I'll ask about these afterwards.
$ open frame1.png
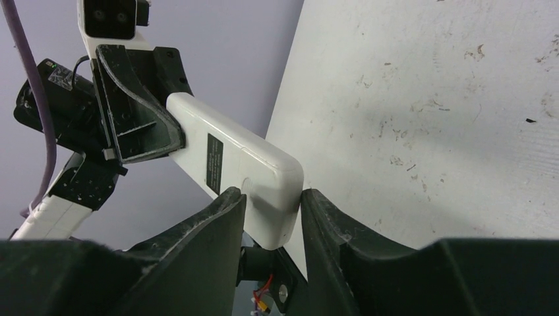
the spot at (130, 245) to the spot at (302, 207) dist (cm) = 77.7
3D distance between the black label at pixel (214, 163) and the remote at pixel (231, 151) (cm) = 2.1
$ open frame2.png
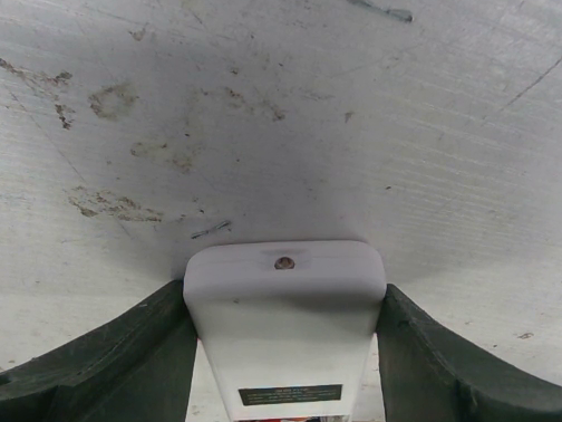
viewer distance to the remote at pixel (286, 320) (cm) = 13.3
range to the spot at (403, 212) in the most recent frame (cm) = 12.4
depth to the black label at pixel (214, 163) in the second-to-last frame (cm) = 17.5
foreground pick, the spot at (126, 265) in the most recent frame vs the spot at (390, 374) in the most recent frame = spot at (390, 374) in the most recent frame
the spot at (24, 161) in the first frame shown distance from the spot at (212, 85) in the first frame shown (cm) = 45.2
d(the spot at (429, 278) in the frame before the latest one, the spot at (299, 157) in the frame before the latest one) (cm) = 53.7
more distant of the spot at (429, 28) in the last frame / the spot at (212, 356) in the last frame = spot at (212, 356) in the last frame
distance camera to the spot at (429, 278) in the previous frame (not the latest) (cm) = 3.3
